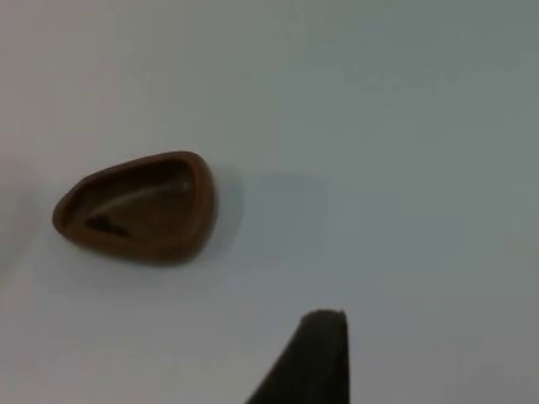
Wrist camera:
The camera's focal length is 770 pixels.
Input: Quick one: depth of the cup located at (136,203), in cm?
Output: 47.3cm
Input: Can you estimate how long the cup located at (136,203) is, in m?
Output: 0.097m
